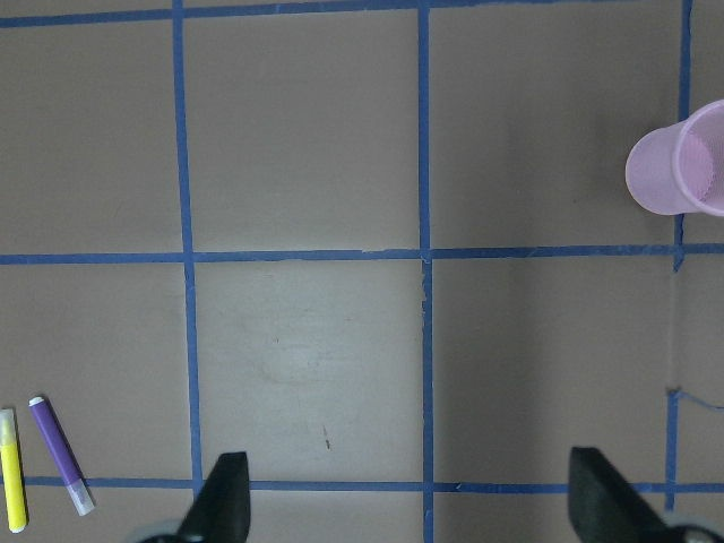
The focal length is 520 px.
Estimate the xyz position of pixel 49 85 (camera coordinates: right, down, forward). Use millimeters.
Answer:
(-320, -191, 530)

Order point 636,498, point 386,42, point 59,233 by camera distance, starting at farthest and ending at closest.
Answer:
1. point 59,233
2. point 386,42
3. point 636,498

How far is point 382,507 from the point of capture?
1.782 ft

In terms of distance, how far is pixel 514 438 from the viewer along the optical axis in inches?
20.81

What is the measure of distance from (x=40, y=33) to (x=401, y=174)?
0.392 m

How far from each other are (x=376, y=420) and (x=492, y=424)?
118 millimetres

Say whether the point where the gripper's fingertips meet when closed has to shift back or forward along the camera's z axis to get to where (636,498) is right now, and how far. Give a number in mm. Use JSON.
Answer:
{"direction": "back", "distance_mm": 42}

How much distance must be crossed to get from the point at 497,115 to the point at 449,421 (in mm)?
306

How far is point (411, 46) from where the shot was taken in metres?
0.505

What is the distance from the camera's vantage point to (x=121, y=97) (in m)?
0.527

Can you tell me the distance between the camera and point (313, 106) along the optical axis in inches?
20.31

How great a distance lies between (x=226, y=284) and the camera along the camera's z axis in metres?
0.535

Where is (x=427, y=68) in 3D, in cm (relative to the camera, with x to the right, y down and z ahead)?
(6.0, -19.8, 50.6)

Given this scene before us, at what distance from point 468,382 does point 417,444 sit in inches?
3.22

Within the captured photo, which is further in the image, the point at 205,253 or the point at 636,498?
the point at 205,253

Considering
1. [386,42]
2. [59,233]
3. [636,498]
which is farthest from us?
[59,233]

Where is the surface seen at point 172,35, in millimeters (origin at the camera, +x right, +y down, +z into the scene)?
(-191, -236, 519)

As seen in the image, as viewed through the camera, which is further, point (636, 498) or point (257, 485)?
point (257, 485)

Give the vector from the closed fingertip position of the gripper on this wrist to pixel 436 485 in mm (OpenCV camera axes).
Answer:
(60, 160, 377)

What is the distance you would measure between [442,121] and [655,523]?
0.446 metres

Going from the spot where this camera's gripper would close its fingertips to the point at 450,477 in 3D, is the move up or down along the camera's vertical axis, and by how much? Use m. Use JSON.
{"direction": "down", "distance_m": 0.151}

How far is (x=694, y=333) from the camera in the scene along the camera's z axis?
0.509 m

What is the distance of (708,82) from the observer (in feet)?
1.606

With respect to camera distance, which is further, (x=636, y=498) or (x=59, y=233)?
(x=59, y=233)

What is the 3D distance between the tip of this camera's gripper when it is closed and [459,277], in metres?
0.372

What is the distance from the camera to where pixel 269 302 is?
0.533 metres

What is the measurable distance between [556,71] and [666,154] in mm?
142
